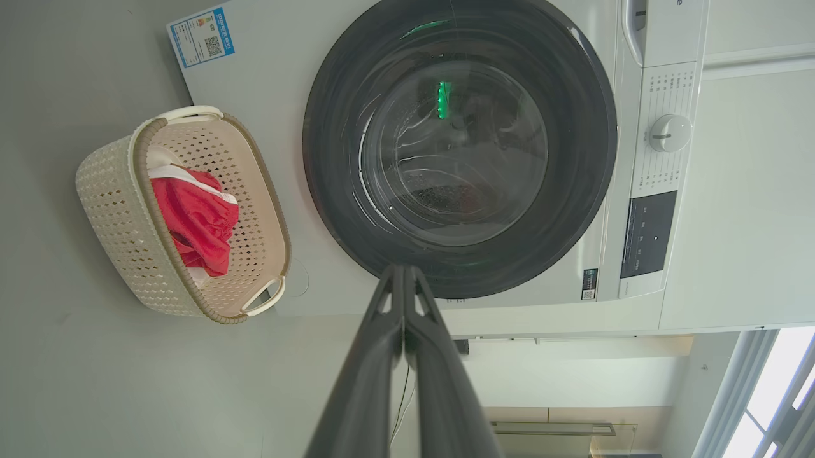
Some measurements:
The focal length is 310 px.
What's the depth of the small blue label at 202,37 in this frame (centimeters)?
That's 45.6 centimeters.
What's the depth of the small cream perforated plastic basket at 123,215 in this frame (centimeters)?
That's 31.8 centimeters.
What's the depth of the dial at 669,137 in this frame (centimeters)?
That's 46.0 centimeters.
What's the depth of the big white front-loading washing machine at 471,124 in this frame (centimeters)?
That's 48.4 centimeters.
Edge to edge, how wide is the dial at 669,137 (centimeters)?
Best guess: 6.2 centimeters.
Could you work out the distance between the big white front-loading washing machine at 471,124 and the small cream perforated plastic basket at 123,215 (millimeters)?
Straight line: 464 millimeters.
